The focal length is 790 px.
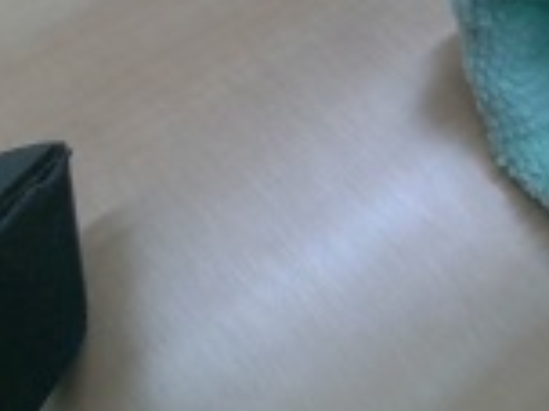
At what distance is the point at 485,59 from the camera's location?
0.101 metres

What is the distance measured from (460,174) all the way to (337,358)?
3.1 centimetres

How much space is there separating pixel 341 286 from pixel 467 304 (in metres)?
0.017

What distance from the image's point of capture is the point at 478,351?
0.098 m

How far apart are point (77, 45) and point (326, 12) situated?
37 mm

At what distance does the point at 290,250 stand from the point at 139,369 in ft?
0.080

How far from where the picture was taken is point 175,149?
111 mm

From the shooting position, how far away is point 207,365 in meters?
0.100

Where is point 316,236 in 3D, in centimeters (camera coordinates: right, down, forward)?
(0.6, 0.4, 10.5)

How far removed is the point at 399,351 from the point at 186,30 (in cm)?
5.7

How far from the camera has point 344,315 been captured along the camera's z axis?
101mm

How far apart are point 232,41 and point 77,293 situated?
1.78 inches

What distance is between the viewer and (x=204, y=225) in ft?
0.351

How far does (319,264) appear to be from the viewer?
0.104 m

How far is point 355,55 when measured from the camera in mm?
115

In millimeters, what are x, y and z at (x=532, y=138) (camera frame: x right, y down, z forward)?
(34, -9, 101)

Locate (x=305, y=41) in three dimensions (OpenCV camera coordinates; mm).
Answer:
(5, -24, 116)

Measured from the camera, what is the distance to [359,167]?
0.108 metres
